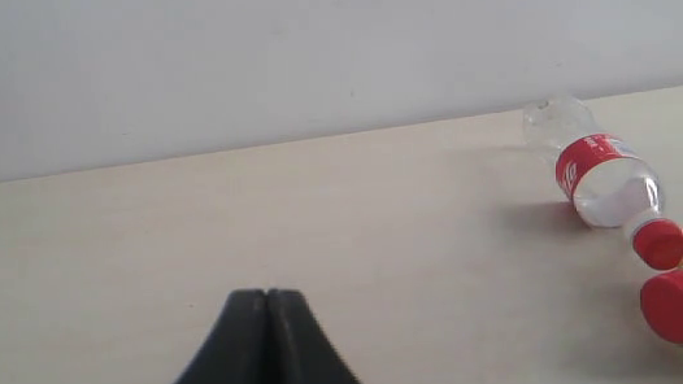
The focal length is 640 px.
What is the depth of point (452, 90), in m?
0.729
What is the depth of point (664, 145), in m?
0.628
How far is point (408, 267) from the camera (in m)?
0.483
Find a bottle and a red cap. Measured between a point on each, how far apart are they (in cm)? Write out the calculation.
Bottle: pixel (612, 188), depth: about 47.9 cm
Red cap: pixel (658, 241), depth: about 39.9 cm
Offset across the image: about 3.3 cm
Depth offset = 47.9 - 39.9 = 8.0 cm
Straight-line distance = sqrt(offset across the image^2 + depth offset^2) = sqrt(3.3^2 + 8.0^2) = 8.7 cm
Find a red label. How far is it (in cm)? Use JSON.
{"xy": [588, 151], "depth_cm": 50.6}
